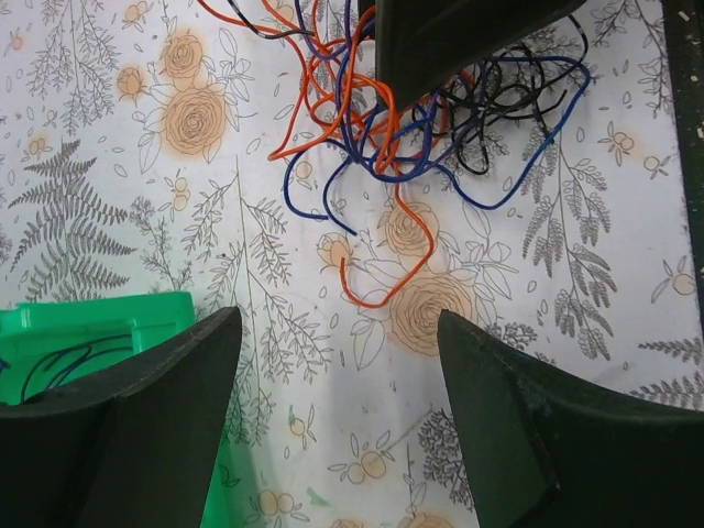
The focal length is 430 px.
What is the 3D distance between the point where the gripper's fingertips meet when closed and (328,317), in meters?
0.07

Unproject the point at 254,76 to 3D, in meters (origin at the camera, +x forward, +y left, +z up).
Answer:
(0.239, 0.049, 0.107)

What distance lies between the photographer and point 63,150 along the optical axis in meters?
0.28

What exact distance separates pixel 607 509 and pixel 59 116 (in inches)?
13.39

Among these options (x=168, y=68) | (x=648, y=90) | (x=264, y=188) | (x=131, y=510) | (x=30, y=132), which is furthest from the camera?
(x=30, y=132)

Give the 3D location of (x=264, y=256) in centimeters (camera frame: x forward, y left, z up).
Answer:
(23.0, 4.2, 0.6)

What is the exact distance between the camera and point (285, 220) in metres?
0.23

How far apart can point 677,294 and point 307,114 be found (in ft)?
0.62

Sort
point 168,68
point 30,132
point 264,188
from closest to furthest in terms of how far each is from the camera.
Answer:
point 264,188, point 168,68, point 30,132

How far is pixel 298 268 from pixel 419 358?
75mm

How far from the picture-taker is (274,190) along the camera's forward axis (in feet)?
0.76

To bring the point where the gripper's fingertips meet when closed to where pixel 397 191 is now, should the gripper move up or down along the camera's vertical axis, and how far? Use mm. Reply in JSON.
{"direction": "up", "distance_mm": 55}

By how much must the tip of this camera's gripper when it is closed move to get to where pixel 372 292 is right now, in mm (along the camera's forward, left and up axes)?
(63, -16, 6)

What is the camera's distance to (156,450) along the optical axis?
3.24 inches

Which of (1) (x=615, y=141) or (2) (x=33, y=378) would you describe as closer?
(1) (x=615, y=141)

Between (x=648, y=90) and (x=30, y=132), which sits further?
(x=30, y=132)

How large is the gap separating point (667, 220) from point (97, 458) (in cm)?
21.2

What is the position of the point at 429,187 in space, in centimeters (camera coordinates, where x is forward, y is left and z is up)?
(20.7, -4.1, 3.9)

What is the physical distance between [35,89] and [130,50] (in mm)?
79

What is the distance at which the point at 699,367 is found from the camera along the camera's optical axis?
0.563ft

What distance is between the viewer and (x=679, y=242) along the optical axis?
176mm

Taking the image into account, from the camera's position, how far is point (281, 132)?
0.23 m

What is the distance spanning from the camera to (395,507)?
0.20m

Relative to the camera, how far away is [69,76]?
0.915 ft

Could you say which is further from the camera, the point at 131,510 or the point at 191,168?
the point at 191,168

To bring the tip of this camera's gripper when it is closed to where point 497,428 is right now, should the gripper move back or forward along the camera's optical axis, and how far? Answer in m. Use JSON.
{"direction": "back", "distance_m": 0.058}

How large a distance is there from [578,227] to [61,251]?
29.4cm
